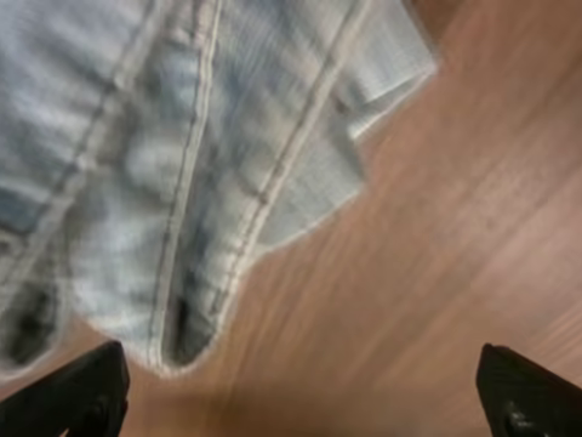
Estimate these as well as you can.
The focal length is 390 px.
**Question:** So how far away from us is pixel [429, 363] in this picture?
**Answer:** 20.6 cm

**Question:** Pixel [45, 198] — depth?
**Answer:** 18.6 cm

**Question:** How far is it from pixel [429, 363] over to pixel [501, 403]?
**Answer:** 13.2 cm

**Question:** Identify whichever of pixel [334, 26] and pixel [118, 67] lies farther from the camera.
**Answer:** pixel [118, 67]

